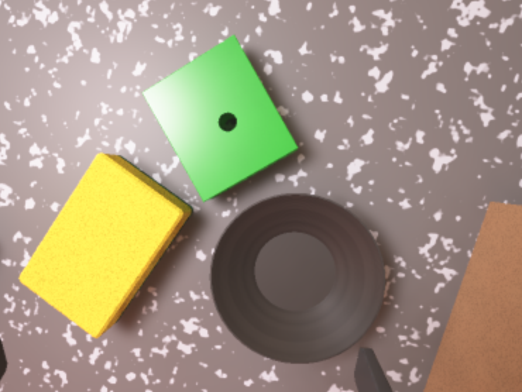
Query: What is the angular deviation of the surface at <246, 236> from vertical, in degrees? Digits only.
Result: 50
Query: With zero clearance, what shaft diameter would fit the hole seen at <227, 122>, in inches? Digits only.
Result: 0.5
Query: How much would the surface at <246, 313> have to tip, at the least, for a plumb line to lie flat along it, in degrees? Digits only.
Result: 49
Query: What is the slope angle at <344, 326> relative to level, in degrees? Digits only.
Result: 42
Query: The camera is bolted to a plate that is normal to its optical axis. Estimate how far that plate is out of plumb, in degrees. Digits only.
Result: 86
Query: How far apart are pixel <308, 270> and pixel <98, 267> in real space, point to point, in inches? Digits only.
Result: 5.7
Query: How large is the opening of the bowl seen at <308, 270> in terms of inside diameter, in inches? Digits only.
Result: 4.4
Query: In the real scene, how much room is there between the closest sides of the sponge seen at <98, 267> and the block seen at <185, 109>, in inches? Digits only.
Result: 0.6
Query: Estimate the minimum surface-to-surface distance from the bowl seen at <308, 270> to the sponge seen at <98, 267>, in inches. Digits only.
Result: 1.1
